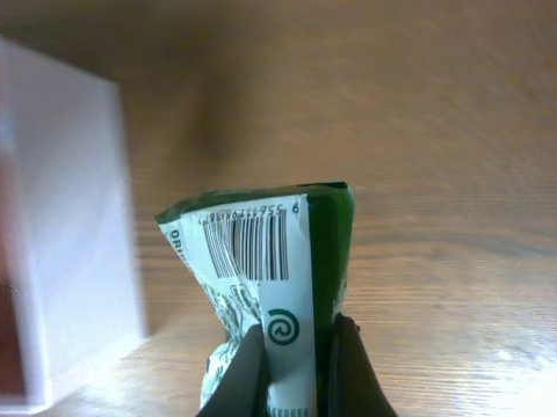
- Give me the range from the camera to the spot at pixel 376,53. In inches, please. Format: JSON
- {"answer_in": 9.0}
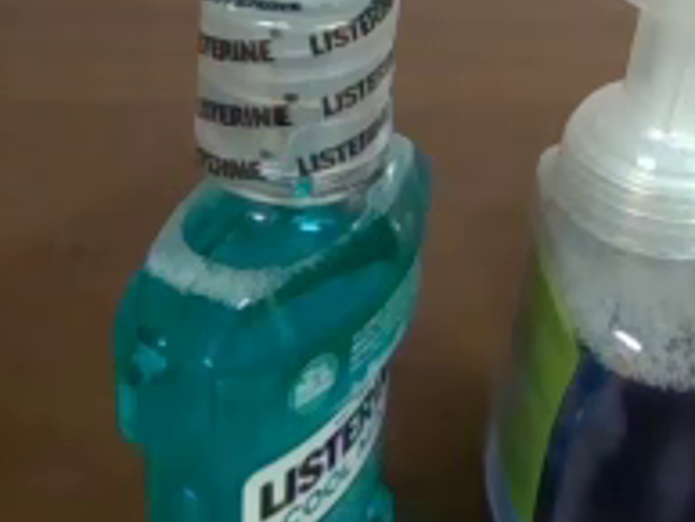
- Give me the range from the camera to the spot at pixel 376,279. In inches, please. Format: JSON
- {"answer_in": 7.8}
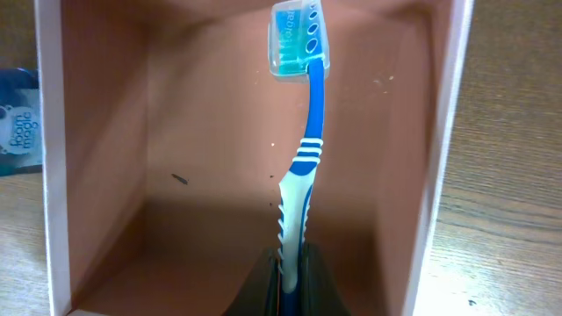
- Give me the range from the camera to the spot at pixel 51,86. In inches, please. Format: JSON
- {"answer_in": 5.7}
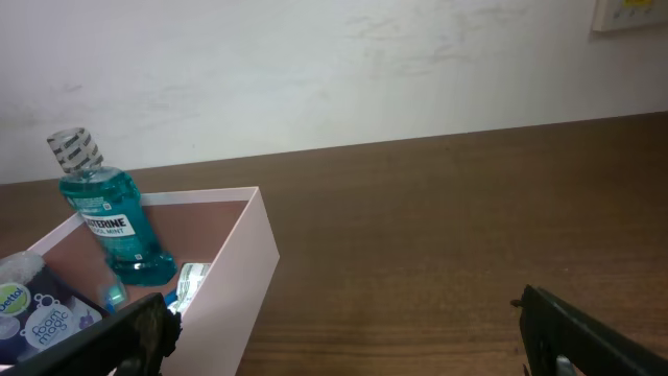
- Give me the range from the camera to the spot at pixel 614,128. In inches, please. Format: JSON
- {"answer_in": 20.8}
